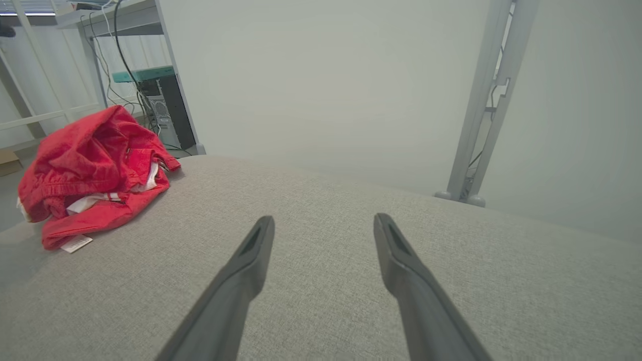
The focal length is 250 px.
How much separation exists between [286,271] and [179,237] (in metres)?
0.141

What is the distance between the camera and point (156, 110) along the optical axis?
156.5 centimetres

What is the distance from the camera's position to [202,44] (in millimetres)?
785

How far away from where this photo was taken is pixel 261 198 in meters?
0.356

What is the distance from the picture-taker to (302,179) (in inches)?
16.83

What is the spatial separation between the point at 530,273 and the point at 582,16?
1.502 ft

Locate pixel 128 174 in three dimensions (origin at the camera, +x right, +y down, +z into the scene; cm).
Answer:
(-27.9, -3.6, 35.0)

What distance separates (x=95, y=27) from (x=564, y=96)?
5.720ft

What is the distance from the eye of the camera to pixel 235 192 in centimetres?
37.7

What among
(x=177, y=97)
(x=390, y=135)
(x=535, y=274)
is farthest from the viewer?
(x=177, y=97)

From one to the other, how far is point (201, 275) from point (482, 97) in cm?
58.8

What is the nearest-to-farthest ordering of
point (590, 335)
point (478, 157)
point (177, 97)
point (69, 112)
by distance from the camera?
point (590, 335) < point (478, 157) < point (177, 97) < point (69, 112)

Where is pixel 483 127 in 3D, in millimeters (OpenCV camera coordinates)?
(346, -155, 526)

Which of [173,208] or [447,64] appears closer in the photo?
[173,208]

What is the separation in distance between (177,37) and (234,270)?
3.445ft

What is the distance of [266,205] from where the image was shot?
33.5 centimetres

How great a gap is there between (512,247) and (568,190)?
0.395 m

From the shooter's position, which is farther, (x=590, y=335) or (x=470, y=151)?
(x=470, y=151)

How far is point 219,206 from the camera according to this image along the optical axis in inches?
13.29

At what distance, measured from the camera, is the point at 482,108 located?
20.04 inches

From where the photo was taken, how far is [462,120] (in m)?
0.533

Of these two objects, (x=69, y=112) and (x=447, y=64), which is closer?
(x=447, y=64)

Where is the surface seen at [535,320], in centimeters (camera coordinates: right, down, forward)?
(16.3, 9.2, 18.2)
